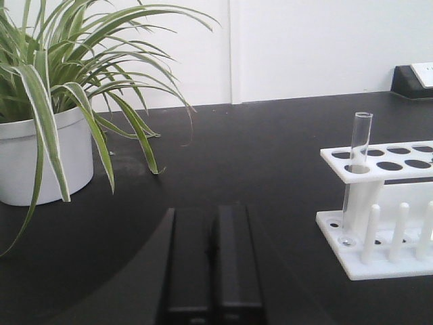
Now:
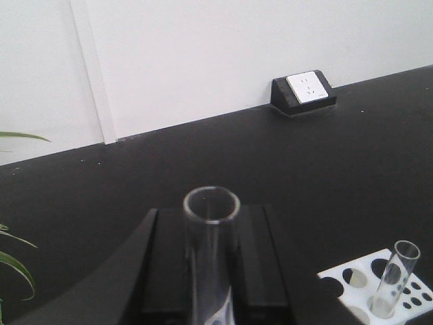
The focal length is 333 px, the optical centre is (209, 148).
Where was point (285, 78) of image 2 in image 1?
[409, 65]
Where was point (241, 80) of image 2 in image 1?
[363, 63]
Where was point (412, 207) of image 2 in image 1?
out of view
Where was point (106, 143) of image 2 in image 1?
[233, 103]
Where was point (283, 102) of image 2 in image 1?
[405, 86]
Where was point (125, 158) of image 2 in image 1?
[248, 112]
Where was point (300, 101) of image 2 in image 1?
[425, 86]
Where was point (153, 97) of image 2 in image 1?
[278, 68]
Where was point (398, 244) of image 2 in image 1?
out of view
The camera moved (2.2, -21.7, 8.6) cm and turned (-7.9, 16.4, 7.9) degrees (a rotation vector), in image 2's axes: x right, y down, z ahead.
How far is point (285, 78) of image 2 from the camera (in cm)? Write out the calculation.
Match in image 1: (409, 65)
Lens distortion: small
Corrected for the turn = (409, 65) rotated by (7.9, -16.4, -7.9) degrees = (287, 8)
Parallax in y = 8 − 78 = -70 px
Pixels from centre = 8 − 148 = -140 px
Depth = (focal length × move down − pixels from centre × move ahead) ÷ parallax = (333 × (-21.7) − (-140) × 8.6) ÷ (-70) = (-7226.1 − (-1204)) ÷ (-70) = -6022.1 ÷ (-70) = 86.0 cm
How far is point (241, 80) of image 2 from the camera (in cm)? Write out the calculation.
Match in image 1: (363, 63)
Lens distortion: small
Corrected for the turn = (363, 63) rotated by (7.9, -16.4, -7.9) degrees = (248, 7)
Parallax in y = 7 − 80 = -73 px
Pixels from centre = 7 − 148 = -141 px
Depth = (focal length × move down − pixels from centre × move ahead) ÷ parallax = (333 × (-21.7) − (-141) × 8.6) ÷ (-73) = (-7226.1 − (-1212.6)) ÷ (-73) = -6013.5 ÷ (-73) = 82.4 cm
